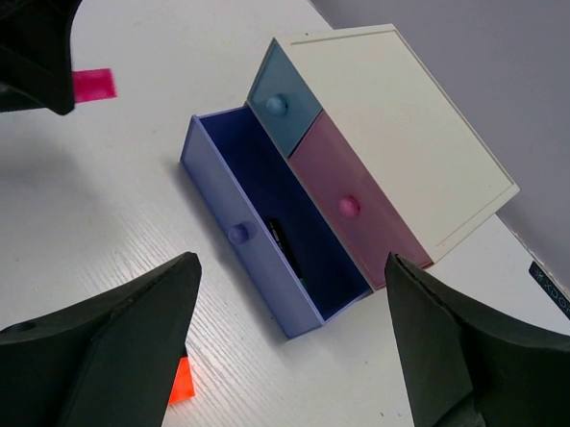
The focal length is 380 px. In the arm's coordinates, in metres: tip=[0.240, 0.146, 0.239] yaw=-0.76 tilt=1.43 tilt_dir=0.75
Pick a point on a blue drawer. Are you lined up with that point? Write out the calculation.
Blue drawer: at (281, 99)
Spot straight below the gripper: (189, 358)
Gap right in the picture ~ 0.024 m
Gap up in the picture ~ 0.202 m
Picture right, in the arm's axes = (cos(yaw), sin(yaw)) = (cos(-0.76), sin(-0.76)) = (0.725, -0.689)
Picture up, in the arm's axes = (-sin(yaw), cos(yaw)) = (0.689, 0.725)
Move = gap right * picture right + gap up * picture up = 0.024 * (0.725, -0.689) + 0.202 * (0.689, 0.725) = (0.157, 0.130) m
New position = tip + move = (0.240, 0.146) + (0.157, 0.130) = (0.397, 0.276) m
Distance to move = sqrt(0.157**2 + 0.130**2) = 0.204 m
Lined up (within 0.02 m)? 0.204 >= 0.02, so no
